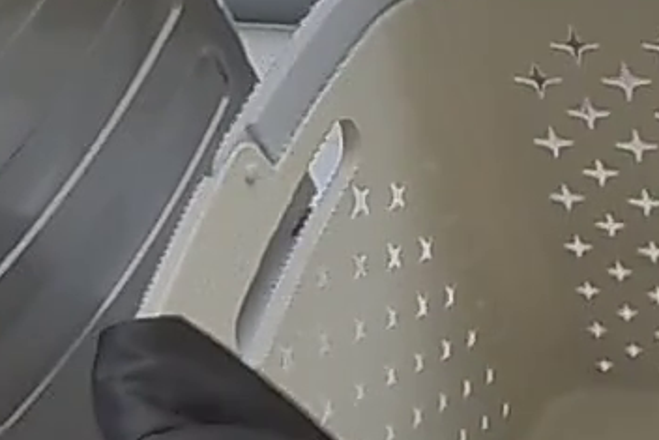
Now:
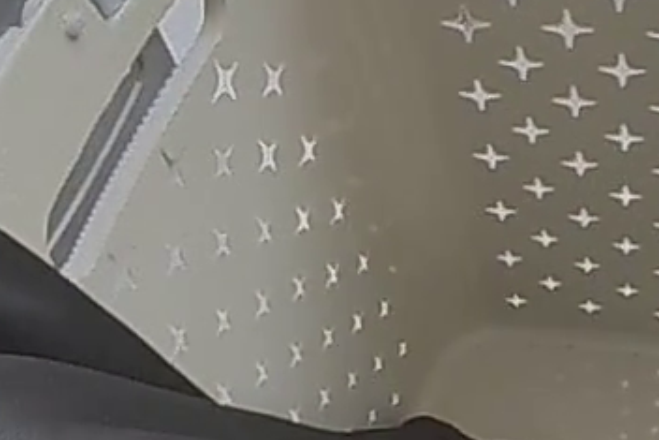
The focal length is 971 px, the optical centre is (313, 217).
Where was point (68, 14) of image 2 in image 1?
[247, 164]
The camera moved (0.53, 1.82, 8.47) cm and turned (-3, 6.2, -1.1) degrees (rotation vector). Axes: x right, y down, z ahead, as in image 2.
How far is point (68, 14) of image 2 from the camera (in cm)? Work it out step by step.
Same point in image 1: (247, 164)
Lens distortion: too large to triangulate
Estimated depth ≈ 27.1 cm
